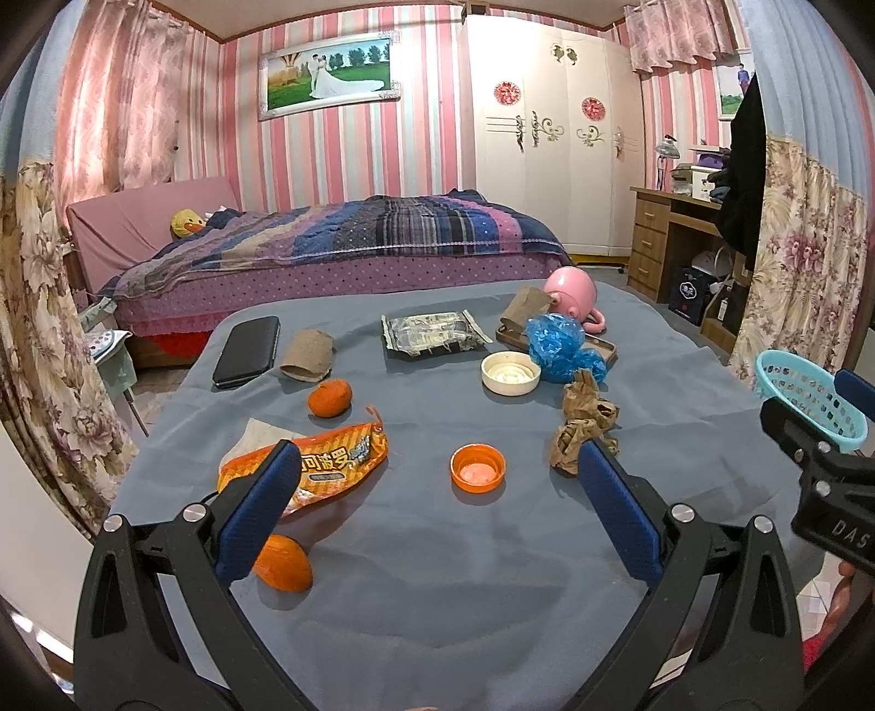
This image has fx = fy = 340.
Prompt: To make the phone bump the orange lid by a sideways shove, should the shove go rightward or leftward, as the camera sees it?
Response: rightward

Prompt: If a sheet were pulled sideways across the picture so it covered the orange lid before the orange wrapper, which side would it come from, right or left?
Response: right

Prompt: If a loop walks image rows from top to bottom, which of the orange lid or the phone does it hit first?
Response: the phone

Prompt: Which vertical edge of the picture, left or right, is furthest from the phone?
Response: right

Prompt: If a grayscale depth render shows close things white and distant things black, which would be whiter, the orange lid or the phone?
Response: the orange lid

